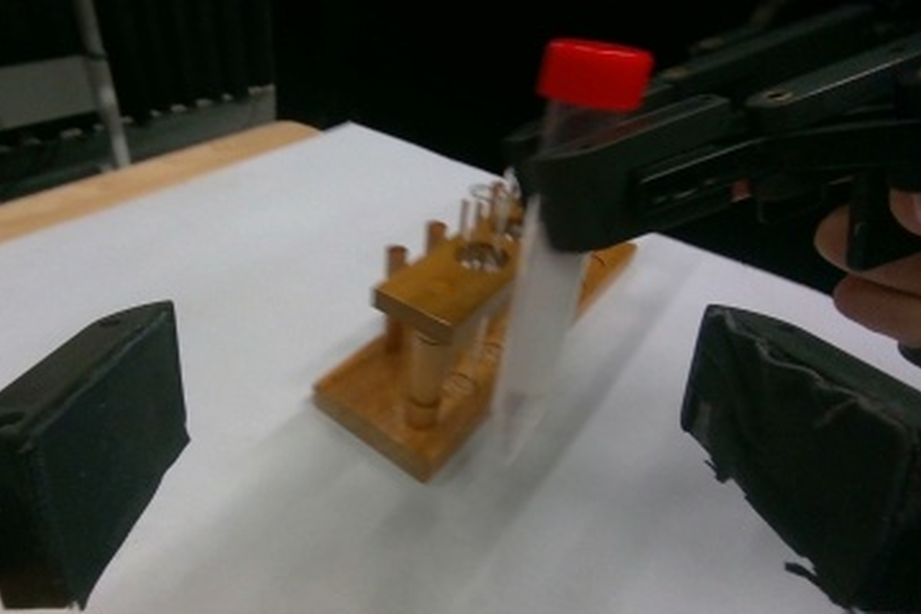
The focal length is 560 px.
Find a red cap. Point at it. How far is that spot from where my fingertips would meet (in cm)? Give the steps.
Where the fingertips would meet: at (428, 344), depth ≈ 11.4 cm
Red cap: at (594, 72), depth ≈ 11.8 cm
Forward = object depth - fingertip depth = 11.8 - 11.4 = 0.4 cm
Right of the fingertips ≈ 3.6 cm
Down from the fingertips ≈ -5.8 cm
Distance = √(forward² + right² + down²) = √(0.4² + 3.6² + (-5.8)²) = 6.8 cm
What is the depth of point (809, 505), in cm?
6.8
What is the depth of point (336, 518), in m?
0.221
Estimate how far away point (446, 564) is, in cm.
20.8
